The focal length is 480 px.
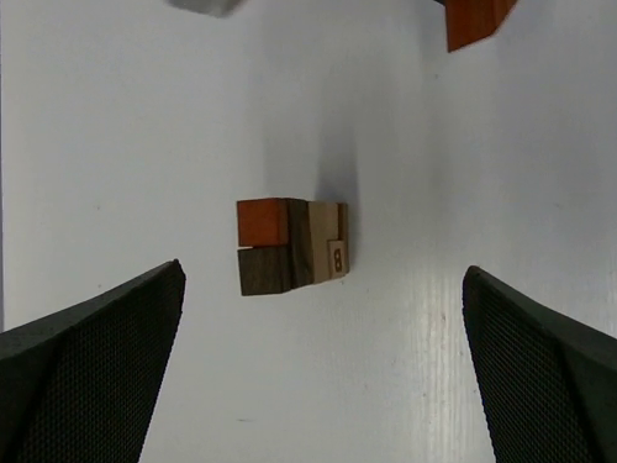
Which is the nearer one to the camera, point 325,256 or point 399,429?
point 325,256

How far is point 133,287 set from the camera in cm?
12.1

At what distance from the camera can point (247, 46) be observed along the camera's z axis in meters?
0.45

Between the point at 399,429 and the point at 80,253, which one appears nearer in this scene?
the point at 399,429

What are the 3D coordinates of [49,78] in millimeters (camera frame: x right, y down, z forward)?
(-285, -169, 543)

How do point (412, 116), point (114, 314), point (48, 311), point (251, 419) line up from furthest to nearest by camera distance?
point (48, 311), point (251, 419), point (412, 116), point (114, 314)

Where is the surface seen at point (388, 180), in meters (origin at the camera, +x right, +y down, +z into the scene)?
(0.066, -0.042, 0.396)

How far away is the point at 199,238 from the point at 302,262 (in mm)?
175

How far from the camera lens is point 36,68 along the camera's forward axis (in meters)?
0.55

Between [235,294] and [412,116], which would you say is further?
[235,294]

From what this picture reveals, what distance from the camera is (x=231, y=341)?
0.46 metres

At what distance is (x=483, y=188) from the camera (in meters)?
0.37

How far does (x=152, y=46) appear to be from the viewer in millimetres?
488

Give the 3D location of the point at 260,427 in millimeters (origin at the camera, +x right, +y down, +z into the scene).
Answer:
(-43, 179, 448)

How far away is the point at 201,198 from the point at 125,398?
36.6cm

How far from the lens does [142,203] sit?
1.629 feet

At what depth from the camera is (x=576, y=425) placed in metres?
0.07

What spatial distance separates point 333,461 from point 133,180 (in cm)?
32.9

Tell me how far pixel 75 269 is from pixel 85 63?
8.69 inches

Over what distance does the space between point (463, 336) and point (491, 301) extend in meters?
0.28

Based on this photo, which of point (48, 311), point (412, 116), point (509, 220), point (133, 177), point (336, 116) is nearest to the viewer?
point (509, 220)

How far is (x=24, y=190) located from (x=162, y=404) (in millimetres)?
288

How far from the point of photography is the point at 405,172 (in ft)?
1.28
